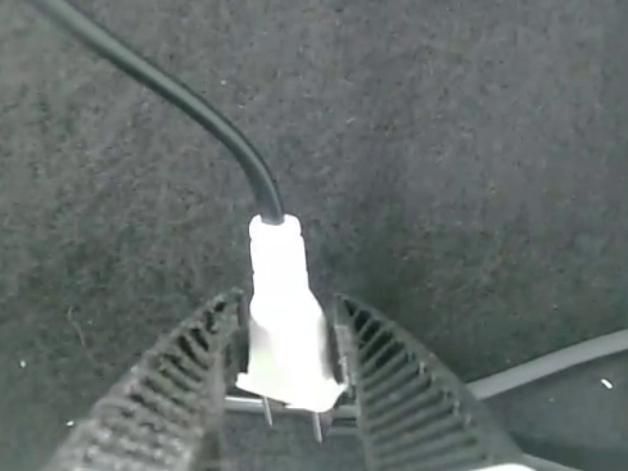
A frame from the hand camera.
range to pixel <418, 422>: 9.0cm
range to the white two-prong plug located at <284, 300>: 11.8cm
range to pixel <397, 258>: 14.0cm
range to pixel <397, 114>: 13.9cm
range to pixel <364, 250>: 14.1cm
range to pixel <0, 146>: 15.0cm
